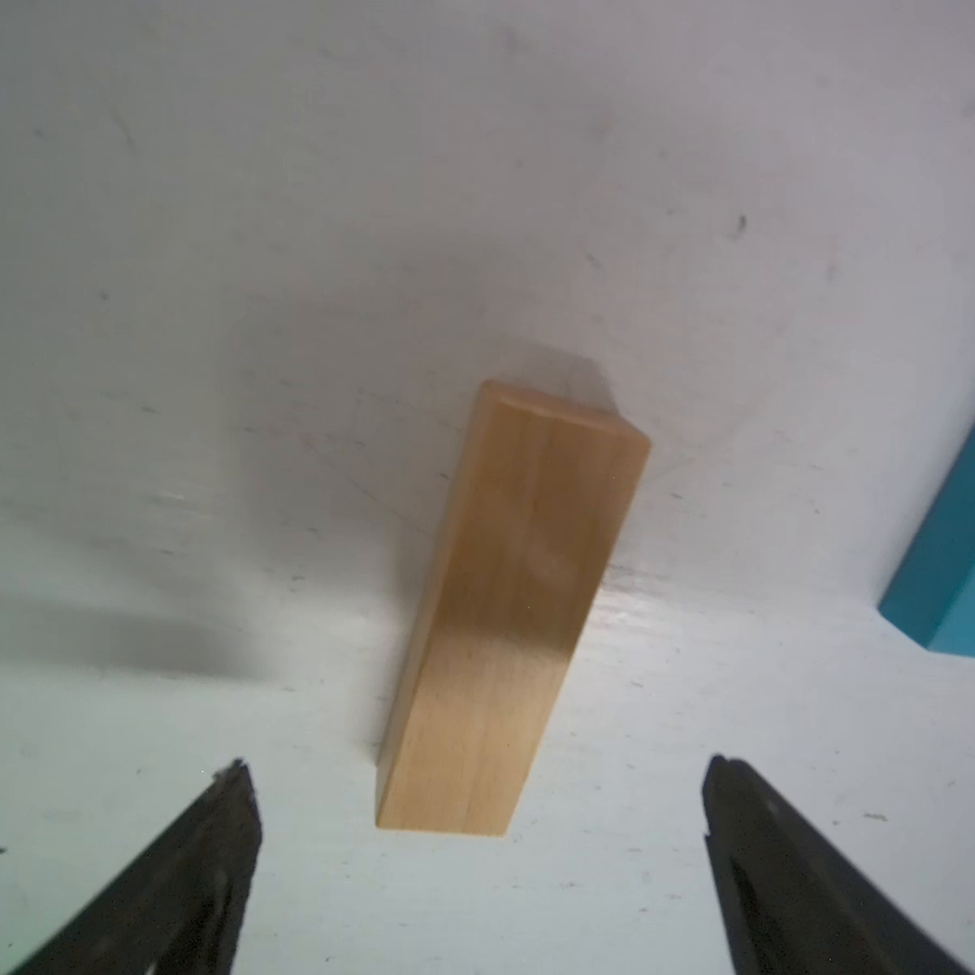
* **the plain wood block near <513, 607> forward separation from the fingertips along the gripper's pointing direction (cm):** 1.8
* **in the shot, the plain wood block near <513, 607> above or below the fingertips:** above
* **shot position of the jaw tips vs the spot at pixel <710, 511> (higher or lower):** lower
